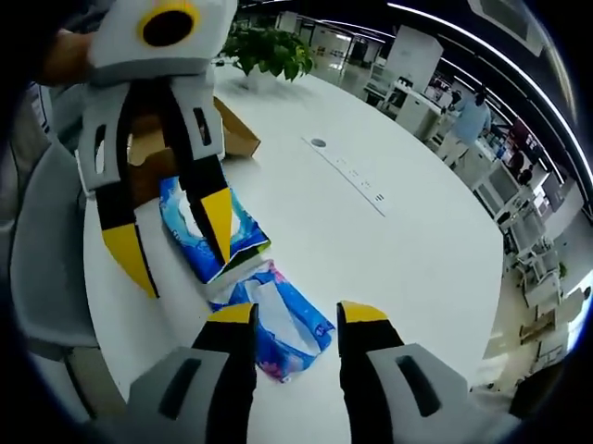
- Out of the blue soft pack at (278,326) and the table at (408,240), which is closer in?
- The blue soft pack
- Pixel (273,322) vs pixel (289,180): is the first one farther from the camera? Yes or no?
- No
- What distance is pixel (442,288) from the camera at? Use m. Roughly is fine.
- 0.30 m
